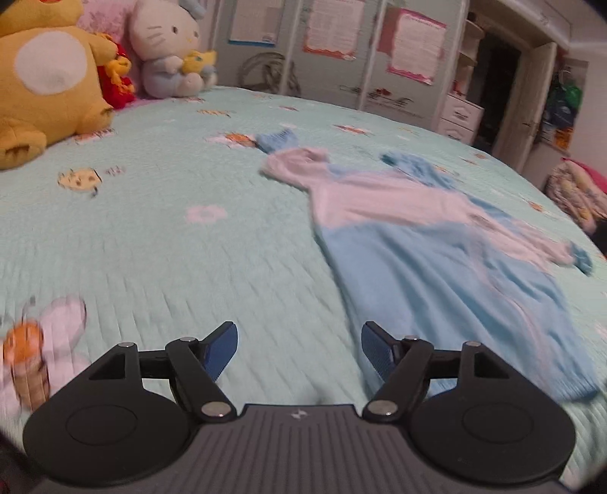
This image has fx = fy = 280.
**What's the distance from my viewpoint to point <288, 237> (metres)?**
Estimated at 0.310 m.

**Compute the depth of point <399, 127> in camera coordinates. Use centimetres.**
About 115.5 cm.

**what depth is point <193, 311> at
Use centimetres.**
Point <193, 311> sits about 20.5 cm away.

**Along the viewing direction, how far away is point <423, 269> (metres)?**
The depth is 0.290 m.

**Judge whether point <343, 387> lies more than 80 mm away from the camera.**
yep

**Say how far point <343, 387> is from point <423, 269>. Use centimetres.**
That's roughly 17.3 cm.

